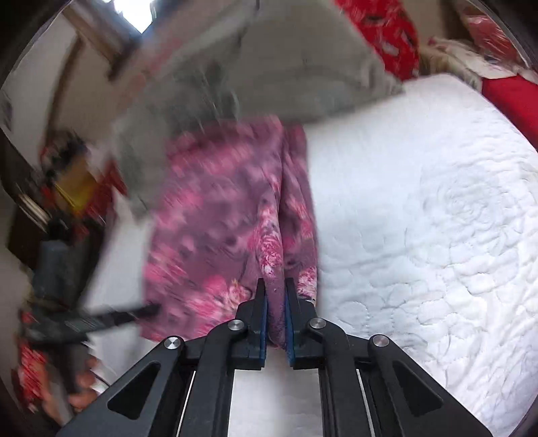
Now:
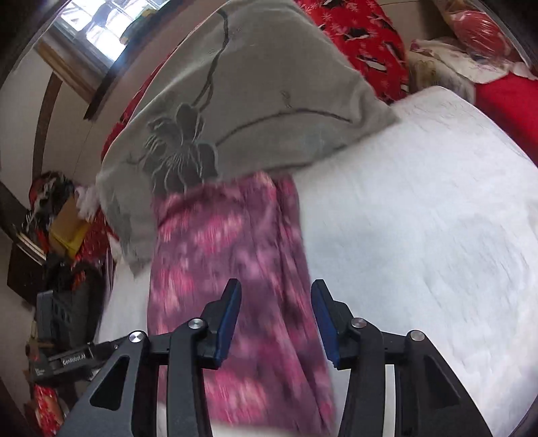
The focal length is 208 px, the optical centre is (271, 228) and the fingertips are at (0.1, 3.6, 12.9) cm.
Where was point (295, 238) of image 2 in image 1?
[301, 170]
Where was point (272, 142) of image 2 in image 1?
[289, 96]
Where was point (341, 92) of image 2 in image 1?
[354, 62]
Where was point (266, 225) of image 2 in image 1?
[275, 156]
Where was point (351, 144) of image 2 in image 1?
[359, 106]
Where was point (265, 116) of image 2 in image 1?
[285, 72]
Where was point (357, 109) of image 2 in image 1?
[367, 77]
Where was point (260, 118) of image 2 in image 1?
[280, 73]
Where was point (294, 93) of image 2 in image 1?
[312, 57]
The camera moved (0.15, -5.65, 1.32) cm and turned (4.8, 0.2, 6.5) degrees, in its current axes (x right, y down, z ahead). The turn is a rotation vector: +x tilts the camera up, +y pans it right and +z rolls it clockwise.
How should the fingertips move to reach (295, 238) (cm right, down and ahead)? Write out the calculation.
Same point in image 1: (301, 170)
Lens distortion: small
Without the rotation = (301, 170) rotated by (-4.8, -0.2, -6.5) degrees = (294, 185)
Shift in y = 185 - 238 = -53 px
Pixels from centre = 185 - 228 = -43 px
Depth = (focal length * move down - pixels from centre * move ahead) / shift = (208 * (-5.65) - (-43) * 1.32) / (-53) = (-1175.2 - (-56.76)) / (-53) = -1118.44 / (-53) = 21.1 cm
Right of the camera = (x - centre x) * depth / focal length = (295 - 271) * 21.1 / 208 = 2.4 cm
Down from the camera = (y - centre y) * depth / focal length = (238 - 228) * 21.1 / 208 = 1.0 cm
Offset = (right, down, depth) - fingertips = (2.4, 1.0, 21.1) - (0.1, 3.6, 12.9) = (2.3, -2.6, 8.2) cm
Between the fingers? no
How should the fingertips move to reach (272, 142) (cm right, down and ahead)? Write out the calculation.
Same point in image 1: (289, 96)
Lens distortion: too large to triangulate
Depth ≈ 24.3 cm
Right of the camera ≈ 0.1 cm
Down from the camera ≈ -10.6 cm
Offset = (right, down, depth) - fingertips = (0.1, -10.6, 24.3) - (0.1, 3.6, 12.9) = (0.0, -14.2, 11.4) cm
Between the fingers? no
